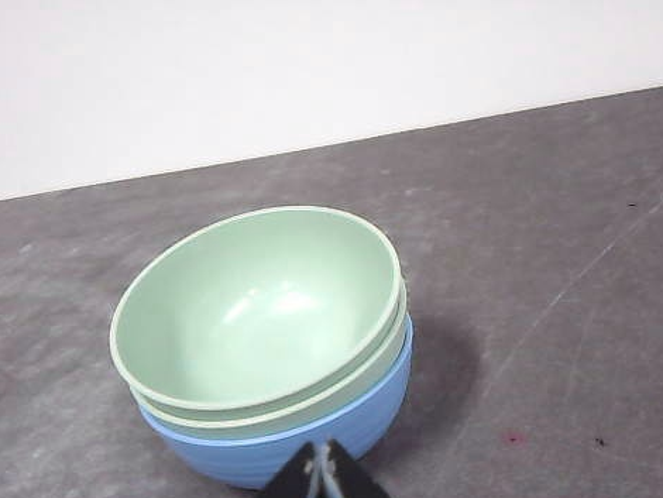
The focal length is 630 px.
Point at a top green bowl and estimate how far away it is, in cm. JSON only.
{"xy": [256, 311], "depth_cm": 37.1}
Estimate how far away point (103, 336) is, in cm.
48.3
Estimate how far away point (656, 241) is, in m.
0.412
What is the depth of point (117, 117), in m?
0.771
